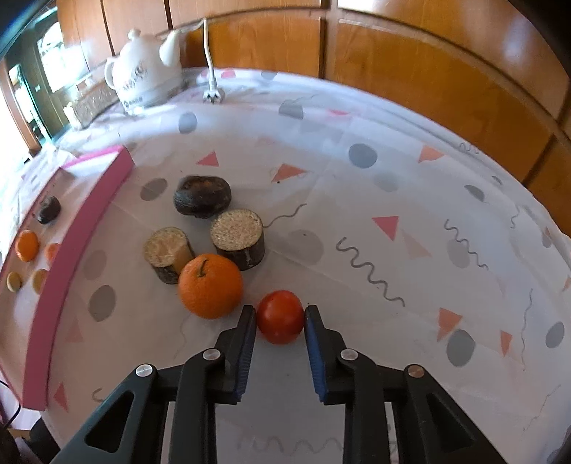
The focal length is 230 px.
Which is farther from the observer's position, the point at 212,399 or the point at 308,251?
the point at 308,251

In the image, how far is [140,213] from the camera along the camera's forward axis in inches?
7.05

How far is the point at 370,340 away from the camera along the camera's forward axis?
0.125 m

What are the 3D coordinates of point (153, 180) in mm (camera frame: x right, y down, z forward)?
(-137, -57, 204)

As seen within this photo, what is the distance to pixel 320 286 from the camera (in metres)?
0.148

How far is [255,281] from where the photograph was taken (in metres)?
0.149

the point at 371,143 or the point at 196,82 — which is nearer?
the point at 371,143

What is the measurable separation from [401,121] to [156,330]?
1.155 ft

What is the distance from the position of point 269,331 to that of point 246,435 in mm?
69

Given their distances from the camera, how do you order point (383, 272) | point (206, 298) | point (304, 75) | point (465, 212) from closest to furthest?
point (206, 298) < point (383, 272) < point (465, 212) < point (304, 75)

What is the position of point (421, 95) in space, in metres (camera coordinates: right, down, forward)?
(0.200, -0.207, 0.243)

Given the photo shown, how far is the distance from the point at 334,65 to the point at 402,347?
38.1 cm

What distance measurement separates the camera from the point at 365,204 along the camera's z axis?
19.1 centimetres

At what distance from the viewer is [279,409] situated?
10.0 cm

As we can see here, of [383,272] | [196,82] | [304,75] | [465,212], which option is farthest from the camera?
[196,82]

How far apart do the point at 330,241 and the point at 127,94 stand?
47.0 centimetres

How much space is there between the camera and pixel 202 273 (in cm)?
11.6

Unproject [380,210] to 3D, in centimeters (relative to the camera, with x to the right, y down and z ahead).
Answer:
(8.4, -2.0, 18.7)

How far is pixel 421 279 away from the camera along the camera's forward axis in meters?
0.150

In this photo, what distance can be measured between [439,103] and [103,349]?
47.3 cm

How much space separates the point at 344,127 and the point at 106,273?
0.274 metres

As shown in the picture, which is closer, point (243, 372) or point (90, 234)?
point (243, 372)

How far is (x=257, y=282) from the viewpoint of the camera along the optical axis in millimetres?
148
